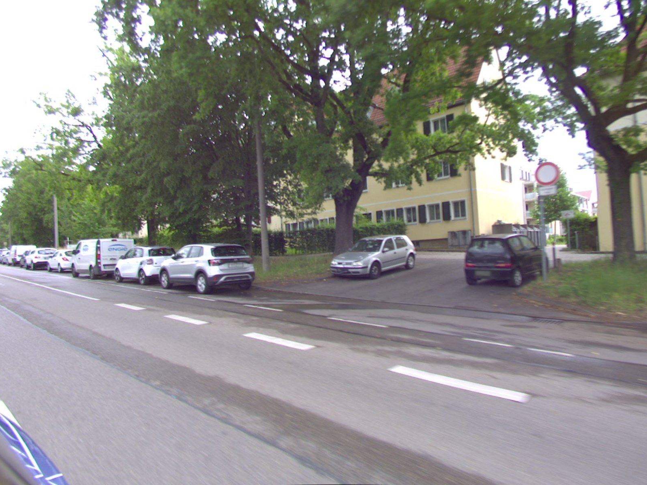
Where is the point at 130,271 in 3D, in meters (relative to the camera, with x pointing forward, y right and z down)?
(16.96, -7.92, 1.16)

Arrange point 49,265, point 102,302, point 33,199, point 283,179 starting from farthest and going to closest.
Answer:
point 33,199, point 49,265, point 283,179, point 102,302

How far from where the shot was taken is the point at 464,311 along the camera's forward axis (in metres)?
8.62

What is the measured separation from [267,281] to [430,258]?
11331mm

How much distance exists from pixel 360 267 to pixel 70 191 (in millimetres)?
24836

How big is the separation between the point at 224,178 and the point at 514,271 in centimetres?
1301

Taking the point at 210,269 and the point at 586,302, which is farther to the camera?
the point at 210,269

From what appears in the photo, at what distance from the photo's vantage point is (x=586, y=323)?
7047mm

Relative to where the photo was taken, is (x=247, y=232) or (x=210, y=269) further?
(x=247, y=232)

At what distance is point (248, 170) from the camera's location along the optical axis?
20.4 metres

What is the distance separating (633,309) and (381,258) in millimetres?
8260

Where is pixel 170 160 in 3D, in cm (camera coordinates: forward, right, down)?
(2026, -753, -394)

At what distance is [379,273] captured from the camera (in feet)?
47.4

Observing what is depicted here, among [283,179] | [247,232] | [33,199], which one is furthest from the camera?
[33,199]

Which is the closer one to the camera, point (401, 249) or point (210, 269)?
point (210, 269)

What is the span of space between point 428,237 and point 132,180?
19.1 m

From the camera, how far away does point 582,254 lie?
68.4ft

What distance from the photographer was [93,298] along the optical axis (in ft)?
44.3

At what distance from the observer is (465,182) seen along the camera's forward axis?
26.4 metres

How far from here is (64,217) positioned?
4954 cm

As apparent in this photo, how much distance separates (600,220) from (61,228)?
54.7 metres

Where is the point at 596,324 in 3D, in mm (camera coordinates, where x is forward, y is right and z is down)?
(6920, 4826, 1409)

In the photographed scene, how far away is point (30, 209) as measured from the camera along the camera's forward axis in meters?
51.6
